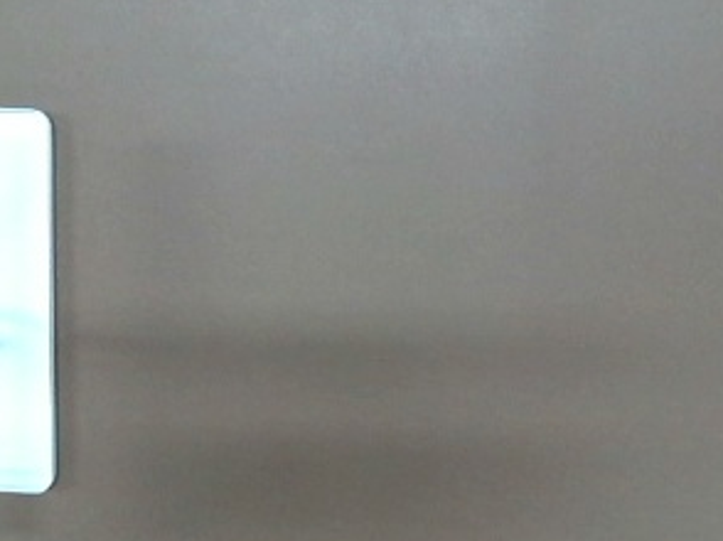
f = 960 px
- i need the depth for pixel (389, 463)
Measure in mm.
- About 606 mm.
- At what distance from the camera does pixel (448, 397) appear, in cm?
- About 59.9 cm.
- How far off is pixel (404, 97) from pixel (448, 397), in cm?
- About 18.7 cm.
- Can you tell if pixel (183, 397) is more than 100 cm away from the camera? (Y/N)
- N.
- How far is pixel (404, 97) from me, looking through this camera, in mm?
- About 568 mm.
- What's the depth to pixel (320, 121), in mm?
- About 571 mm.
